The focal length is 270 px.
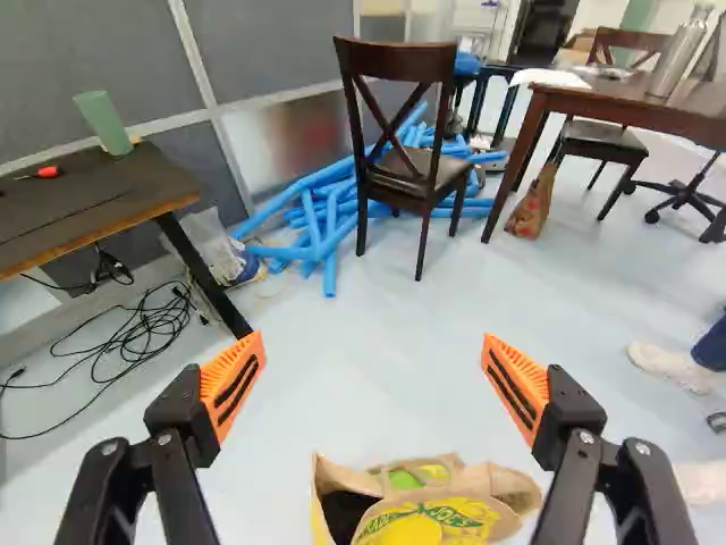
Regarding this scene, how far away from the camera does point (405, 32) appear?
1673 millimetres

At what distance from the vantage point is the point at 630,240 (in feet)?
5.165

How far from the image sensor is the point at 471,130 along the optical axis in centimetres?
231.7

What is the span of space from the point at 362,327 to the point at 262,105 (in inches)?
46.20

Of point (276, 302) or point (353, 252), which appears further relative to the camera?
point (353, 252)

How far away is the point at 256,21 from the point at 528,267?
169.7 centimetres

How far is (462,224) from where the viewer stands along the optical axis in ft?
5.517

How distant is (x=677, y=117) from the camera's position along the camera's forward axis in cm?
76.8

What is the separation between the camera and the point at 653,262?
1.438 m

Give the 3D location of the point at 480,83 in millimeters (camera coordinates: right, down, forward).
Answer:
(841, -1569, 2110)

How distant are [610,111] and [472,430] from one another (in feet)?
3.728

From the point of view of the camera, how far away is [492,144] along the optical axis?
2235 millimetres

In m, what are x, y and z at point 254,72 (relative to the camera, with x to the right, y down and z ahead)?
(-0.540, -0.959, 1.217)

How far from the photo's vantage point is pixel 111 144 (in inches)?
34.08

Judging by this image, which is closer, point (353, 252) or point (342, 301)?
point (342, 301)

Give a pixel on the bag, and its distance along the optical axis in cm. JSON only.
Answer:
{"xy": [437, 516], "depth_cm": 59.7}

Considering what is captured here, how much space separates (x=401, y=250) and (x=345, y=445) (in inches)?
38.99
